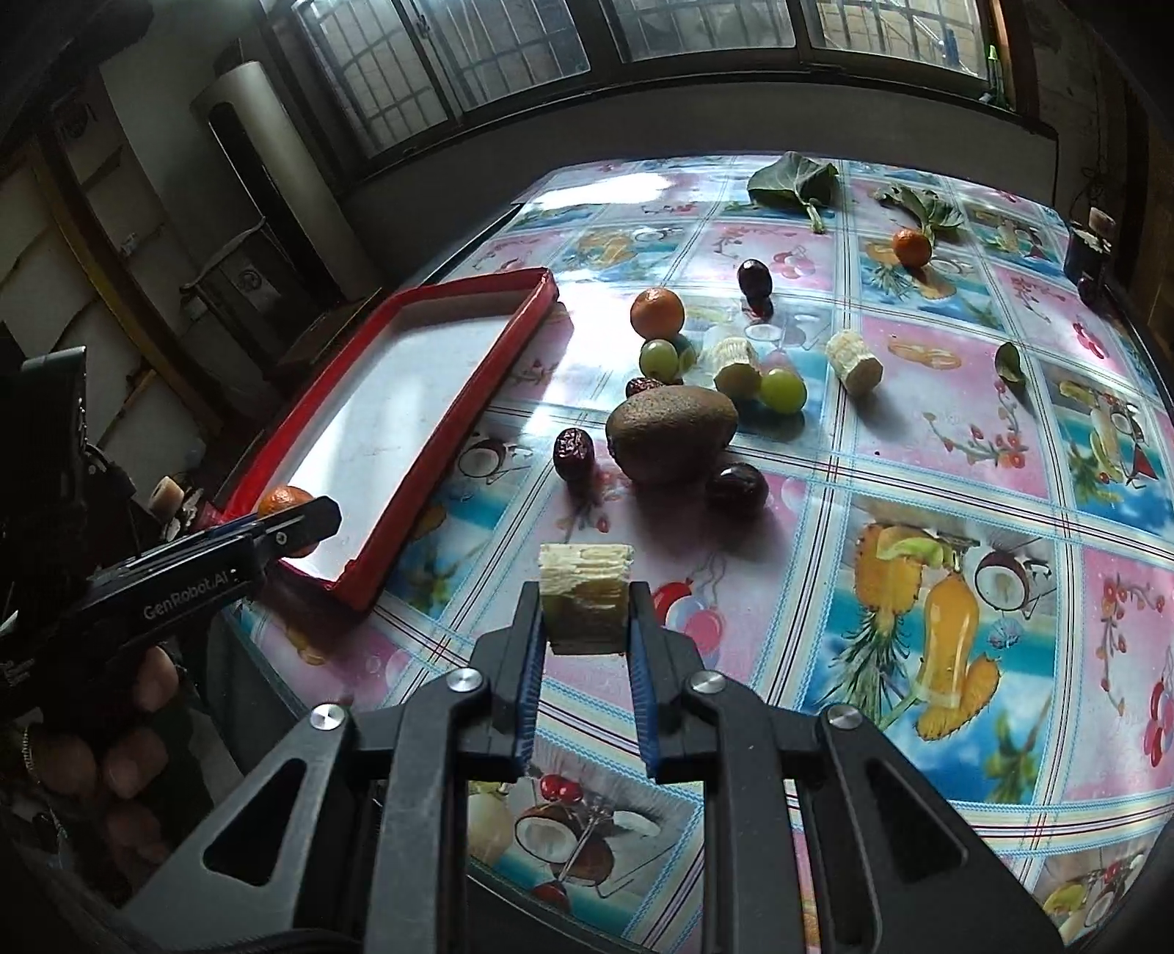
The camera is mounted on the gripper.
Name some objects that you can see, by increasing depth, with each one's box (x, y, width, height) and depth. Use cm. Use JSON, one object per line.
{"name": "dark purple grape", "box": [705, 462, 64, 55], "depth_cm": 18.3}
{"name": "green grape", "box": [759, 368, 48, 46], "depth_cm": 21.1}
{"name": "dark purple grape", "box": [553, 428, 42, 57], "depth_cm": 22.3}
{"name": "small orange fruit", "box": [892, 228, 40, 41], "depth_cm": 25.3}
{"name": "green grape", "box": [639, 339, 40, 44], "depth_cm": 25.3}
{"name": "small orange fruit", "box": [630, 287, 55, 54], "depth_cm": 26.5}
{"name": "dark purple grape", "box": [737, 259, 36, 41], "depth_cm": 27.3}
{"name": "green grape", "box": [671, 335, 26, 42], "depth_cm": 27.5}
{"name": "red rimmed white tray", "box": [223, 269, 335, 342], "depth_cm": 32.2}
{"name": "green leafy vegetable", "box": [747, 152, 91, 82], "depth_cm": 39.3}

